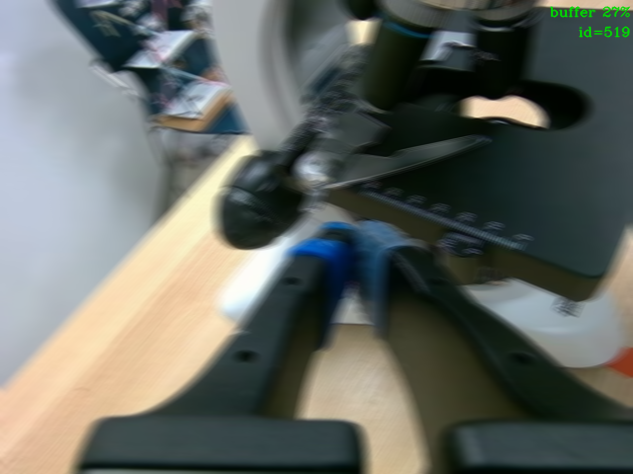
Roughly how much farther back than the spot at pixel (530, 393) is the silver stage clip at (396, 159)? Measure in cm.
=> 9.5
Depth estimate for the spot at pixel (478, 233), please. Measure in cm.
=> 13.0
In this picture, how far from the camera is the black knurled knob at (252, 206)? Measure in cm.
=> 23.1
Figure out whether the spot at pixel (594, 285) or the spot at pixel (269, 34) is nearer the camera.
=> spot at pixel (594, 285)
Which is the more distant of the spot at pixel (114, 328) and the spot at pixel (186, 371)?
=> spot at pixel (114, 328)
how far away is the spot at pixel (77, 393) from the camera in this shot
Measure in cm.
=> 36.4
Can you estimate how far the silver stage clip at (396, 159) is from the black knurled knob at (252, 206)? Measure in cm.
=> 10.4
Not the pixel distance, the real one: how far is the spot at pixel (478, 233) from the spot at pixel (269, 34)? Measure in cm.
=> 12.1
